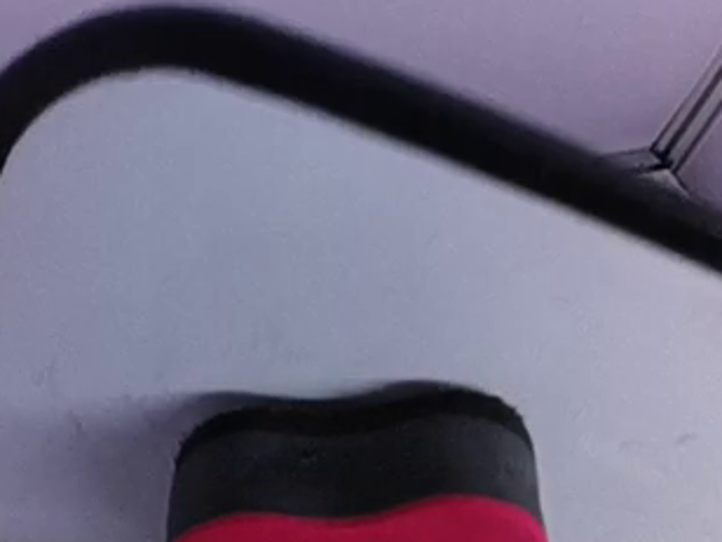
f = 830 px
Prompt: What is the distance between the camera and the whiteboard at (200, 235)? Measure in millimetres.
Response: 74 millimetres

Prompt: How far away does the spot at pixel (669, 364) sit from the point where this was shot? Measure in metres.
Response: 0.081 metres

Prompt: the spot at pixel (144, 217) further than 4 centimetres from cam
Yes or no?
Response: yes

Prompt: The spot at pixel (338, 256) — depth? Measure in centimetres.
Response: 7.5 centimetres

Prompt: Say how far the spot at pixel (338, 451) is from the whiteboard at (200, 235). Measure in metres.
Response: 0.024 metres

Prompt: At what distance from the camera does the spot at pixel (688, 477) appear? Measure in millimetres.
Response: 89 millimetres

